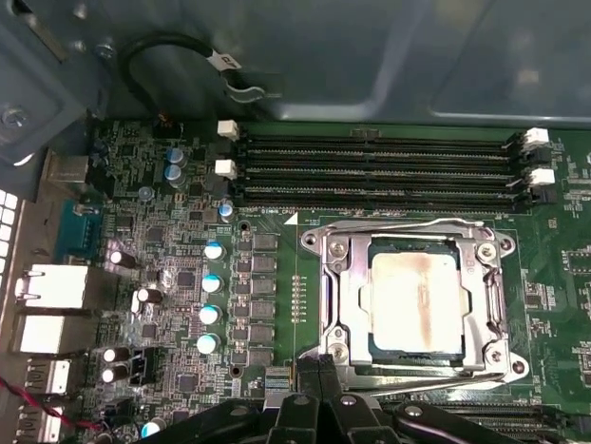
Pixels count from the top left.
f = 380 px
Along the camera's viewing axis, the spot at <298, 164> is 18.7 centimeters out.
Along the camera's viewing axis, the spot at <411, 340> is 16.2 centimeters out.
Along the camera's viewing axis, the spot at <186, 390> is 16.3 centimeters out.
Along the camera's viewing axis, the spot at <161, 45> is 14.2 centimeters out.
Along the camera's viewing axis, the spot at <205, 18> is 13.7 centimeters out.
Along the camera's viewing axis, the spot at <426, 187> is 18.5 centimeters out.
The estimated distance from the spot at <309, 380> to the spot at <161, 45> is 13.5 centimeters.
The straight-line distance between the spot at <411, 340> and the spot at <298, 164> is 9.7 centimeters.
